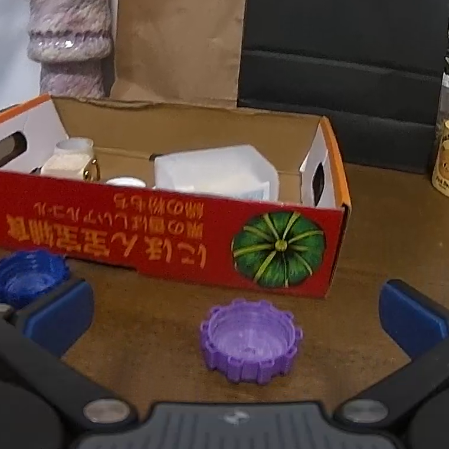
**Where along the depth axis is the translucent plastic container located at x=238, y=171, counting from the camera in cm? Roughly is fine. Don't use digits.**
Thirty-four centimetres.

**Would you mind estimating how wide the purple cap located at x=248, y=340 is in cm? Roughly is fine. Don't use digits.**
Five centimetres.

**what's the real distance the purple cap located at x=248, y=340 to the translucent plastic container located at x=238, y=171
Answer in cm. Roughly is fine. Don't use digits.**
Fifteen centimetres.

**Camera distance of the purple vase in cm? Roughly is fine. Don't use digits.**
Fifty-six centimetres.

